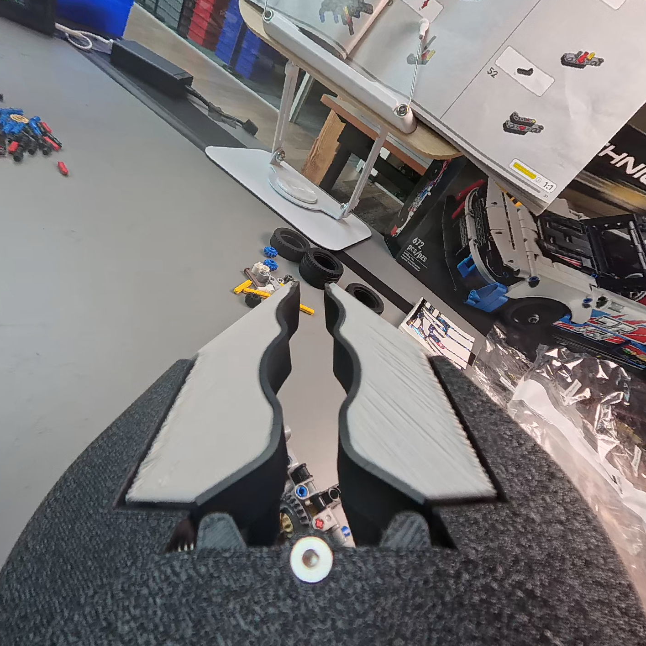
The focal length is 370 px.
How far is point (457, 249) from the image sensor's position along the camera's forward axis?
1.599 ft

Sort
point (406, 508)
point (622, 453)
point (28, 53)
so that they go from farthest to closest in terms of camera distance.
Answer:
point (28, 53) > point (622, 453) > point (406, 508)

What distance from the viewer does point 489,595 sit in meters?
0.049

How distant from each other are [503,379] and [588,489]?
0.121 meters

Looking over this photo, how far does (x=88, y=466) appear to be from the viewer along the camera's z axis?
6.7cm

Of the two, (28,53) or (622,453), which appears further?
(28,53)

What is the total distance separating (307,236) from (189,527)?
1.339ft

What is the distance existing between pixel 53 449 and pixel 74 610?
0.146m

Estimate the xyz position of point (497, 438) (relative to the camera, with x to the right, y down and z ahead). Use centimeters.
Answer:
(3.5, 2.3, 7.5)

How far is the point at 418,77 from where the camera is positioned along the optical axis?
0.369 m

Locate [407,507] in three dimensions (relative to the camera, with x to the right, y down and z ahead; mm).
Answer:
(15, 32, 65)

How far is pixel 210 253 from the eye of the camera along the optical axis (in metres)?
0.324

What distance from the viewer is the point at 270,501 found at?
76 mm

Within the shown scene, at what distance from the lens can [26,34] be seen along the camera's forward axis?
1.513ft

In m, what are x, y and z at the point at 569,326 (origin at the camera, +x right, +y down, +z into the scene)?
(0.290, 0.004, 0.442)

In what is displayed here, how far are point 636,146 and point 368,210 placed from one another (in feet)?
9.216

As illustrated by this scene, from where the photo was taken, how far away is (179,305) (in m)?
0.261

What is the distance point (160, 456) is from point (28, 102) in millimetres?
447

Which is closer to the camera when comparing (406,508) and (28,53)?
(406,508)

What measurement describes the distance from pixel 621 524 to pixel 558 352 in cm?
17.3

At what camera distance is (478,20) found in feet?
1.178

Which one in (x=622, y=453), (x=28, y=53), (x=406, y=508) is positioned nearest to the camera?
(x=406, y=508)

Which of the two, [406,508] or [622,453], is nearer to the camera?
[406,508]
